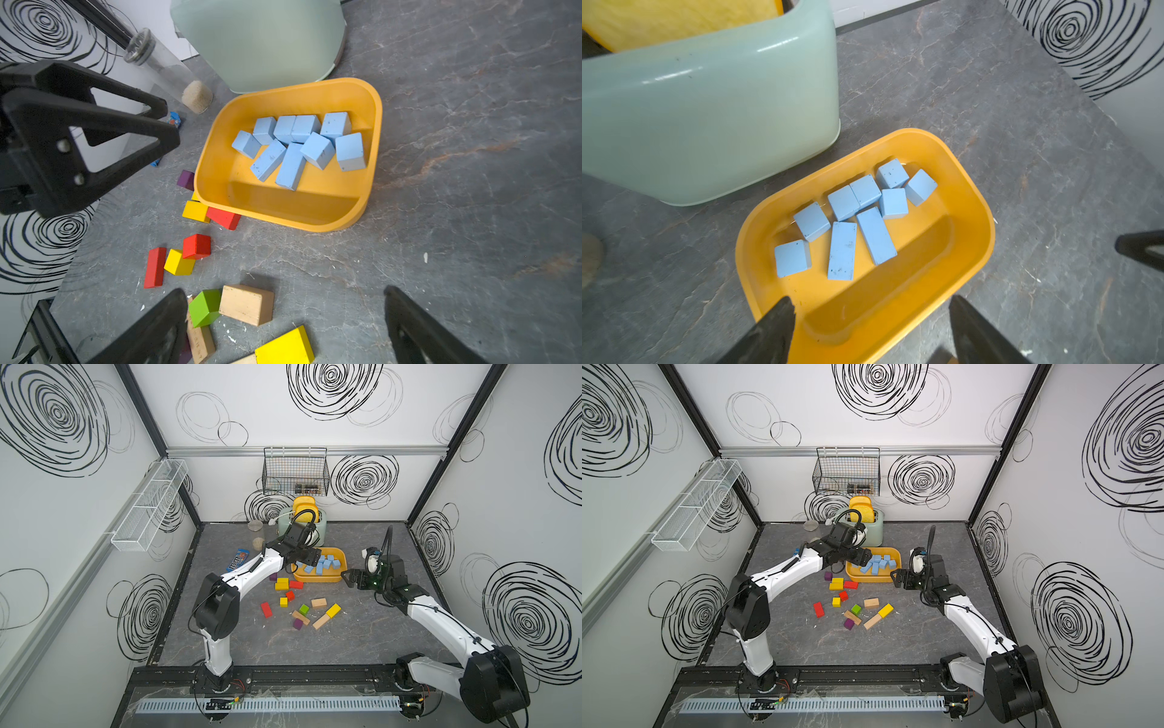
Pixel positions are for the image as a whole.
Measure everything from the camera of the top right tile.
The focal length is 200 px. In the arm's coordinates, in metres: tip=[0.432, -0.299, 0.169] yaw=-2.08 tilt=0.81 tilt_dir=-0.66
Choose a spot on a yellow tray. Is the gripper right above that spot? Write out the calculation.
Yellow tray: at (976, 195)
Going straight down, the gripper lands at: (851, 274)
Error right in the image ≈ 0.139 m
Error up in the image ≈ 0.080 m
Image right, in the arm's axes = (cos(yaw), sin(yaw)) = (cos(-2.08), sin(-2.08)) = (-0.487, -0.873)
Image up, in the arm's axes = (-sin(yaw), cos(yaw)) = (0.873, -0.487)
Move = error right × image right + error up × image up = 0.139 × (-0.487, -0.873) + 0.080 × (0.873, -0.487) = (0.002, -0.160) m
New position = tip + move = (0.432, -0.299) + (0.002, -0.160) = (0.434, -0.459) m
Length of the move = √(0.002² + (-0.160)²) = 0.160 m
Lined up (within 0.02 m)? 0.160 ≥ 0.02, so no
